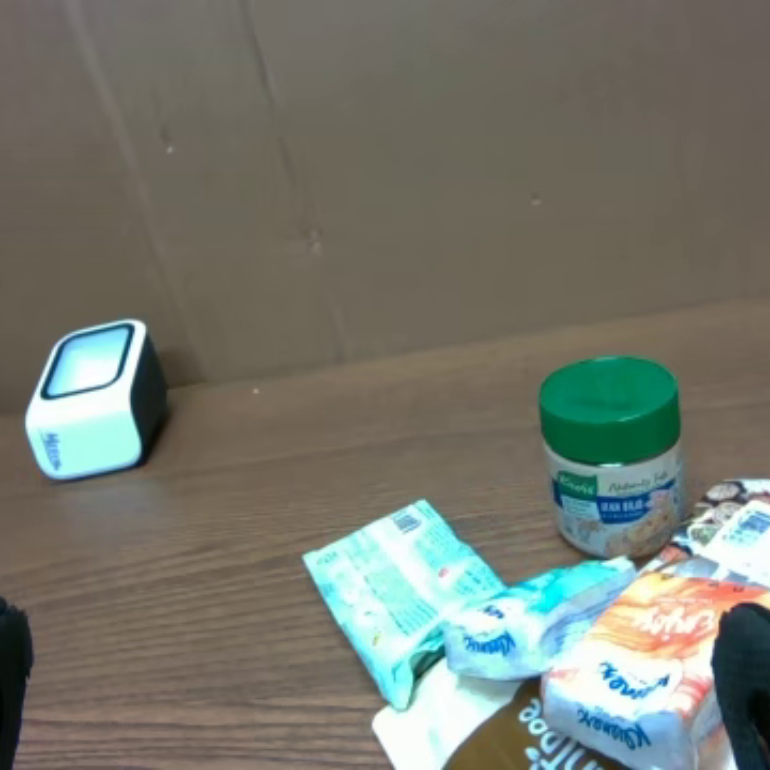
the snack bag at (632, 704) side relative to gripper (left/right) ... right
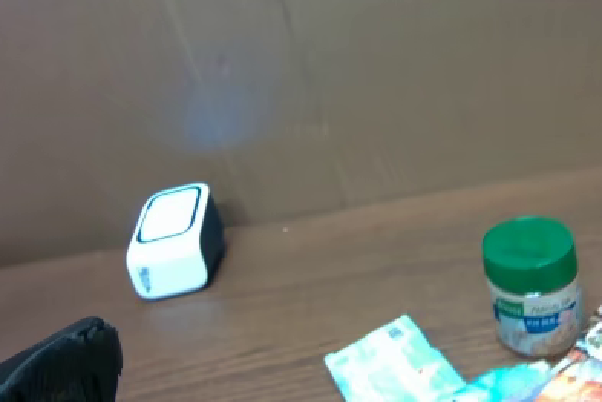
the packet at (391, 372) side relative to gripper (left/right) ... right
